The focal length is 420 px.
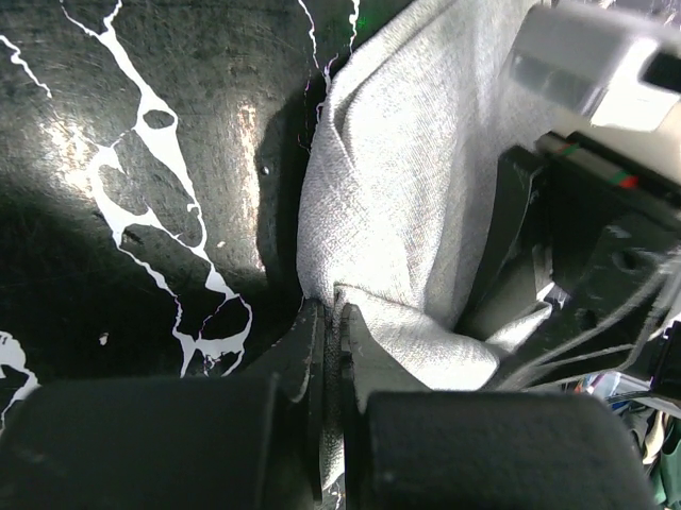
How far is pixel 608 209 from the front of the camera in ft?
0.51

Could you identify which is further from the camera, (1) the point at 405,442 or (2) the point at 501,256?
(2) the point at 501,256

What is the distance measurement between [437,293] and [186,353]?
0.12 metres

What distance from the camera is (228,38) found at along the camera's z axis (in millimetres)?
109

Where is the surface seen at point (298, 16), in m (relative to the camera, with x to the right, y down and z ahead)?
(-0.013, -0.072, 0.122)

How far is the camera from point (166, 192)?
0.353 ft

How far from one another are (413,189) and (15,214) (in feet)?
0.43

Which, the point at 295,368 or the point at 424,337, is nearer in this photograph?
the point at 295,368

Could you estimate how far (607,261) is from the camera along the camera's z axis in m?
0.15

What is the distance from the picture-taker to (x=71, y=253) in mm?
95

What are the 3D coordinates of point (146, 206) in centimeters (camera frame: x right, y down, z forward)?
(-5.0, -1.3, 10.5)

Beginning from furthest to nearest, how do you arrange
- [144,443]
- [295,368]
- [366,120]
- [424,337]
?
[424,337] → [366,120] → [295,368] → [144,443]

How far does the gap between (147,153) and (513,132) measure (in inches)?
7.04

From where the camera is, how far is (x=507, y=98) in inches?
7.95

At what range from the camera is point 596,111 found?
0.384 feet

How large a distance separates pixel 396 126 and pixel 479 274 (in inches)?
3.61

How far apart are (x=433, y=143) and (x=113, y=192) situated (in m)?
0.12

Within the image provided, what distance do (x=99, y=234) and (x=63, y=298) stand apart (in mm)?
17

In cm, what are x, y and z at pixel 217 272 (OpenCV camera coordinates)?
(-3.7, 0.4, 12.4)

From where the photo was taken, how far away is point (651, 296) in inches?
5.71

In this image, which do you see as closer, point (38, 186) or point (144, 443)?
point (144, 443)

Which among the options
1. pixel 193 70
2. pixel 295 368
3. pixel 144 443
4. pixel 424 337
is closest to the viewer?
pixel 144 443

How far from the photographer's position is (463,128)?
7.24 inches
